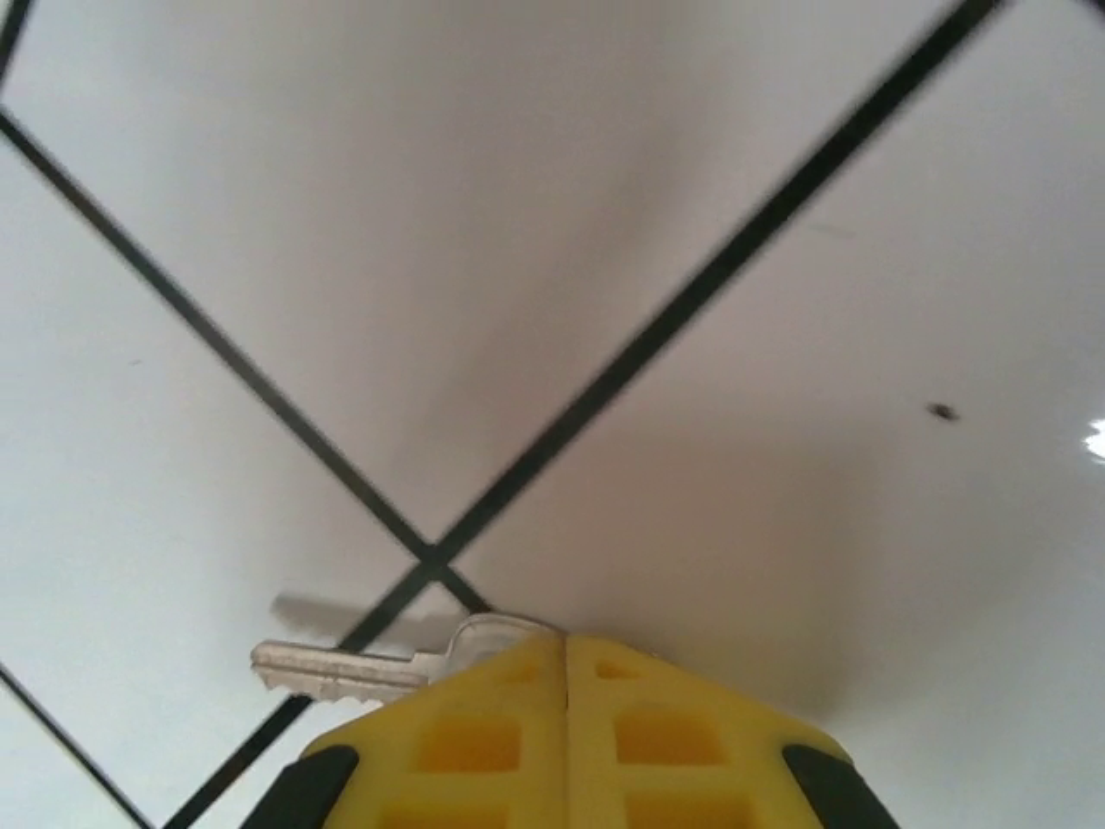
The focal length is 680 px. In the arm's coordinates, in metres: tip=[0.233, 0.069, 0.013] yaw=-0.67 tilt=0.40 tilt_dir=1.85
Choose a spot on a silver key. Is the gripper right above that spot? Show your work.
Silver key: at (337, 667)
Going straight down, the gripper lands at: (576, 657)
Offset right in the picture: about -0.040 m
Offset up in the picture: about -0.007 m
Picture right, in the arm's axes = (cos(yaw), sin(yaw)) = (cos(-0.67), sin(-0.67)) = (0.784, -0.621)
Picture up, in the arm's axes = (-sin(yaw), cos(yaw)) = (0.621, 0.784)
Move = offset right * picture right + offset up * picture up = -0.040 * (0.784, -0.621) + (-0.007) * (0.621, 0.784) = (-0.036, 0.019) m
Target = tip + move = (0.233, 0.069) + (-0.036, 0.019) = (0.197, 0.088) m
Length of the move = sqrt((-0.036)^2 + 0.019^2) = 0.041 m
Lined up (within 0.02 m)? 0.041 >= 0.02, so no
